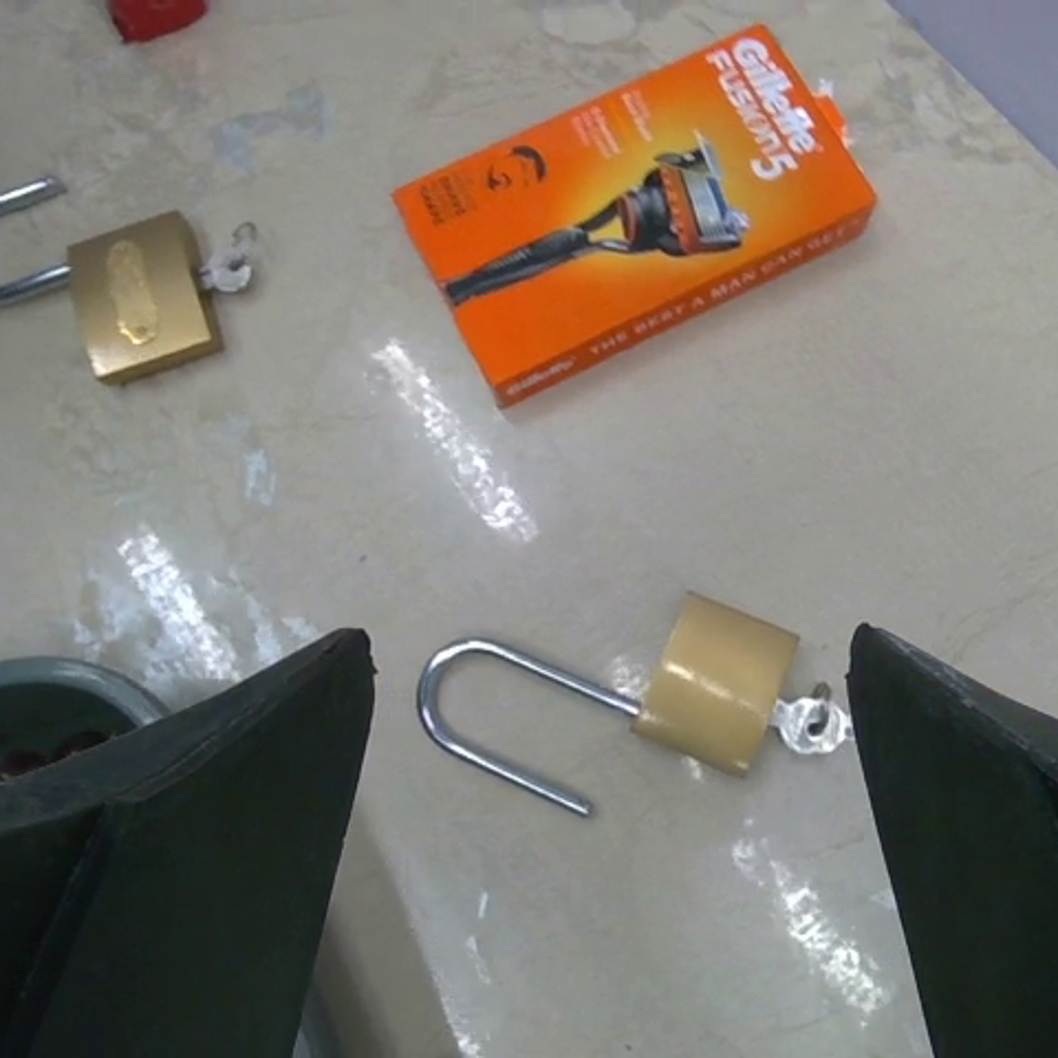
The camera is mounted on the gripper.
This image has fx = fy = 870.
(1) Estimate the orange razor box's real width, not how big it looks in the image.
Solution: ~0.102 metres
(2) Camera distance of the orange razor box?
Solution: ~0.353 metres
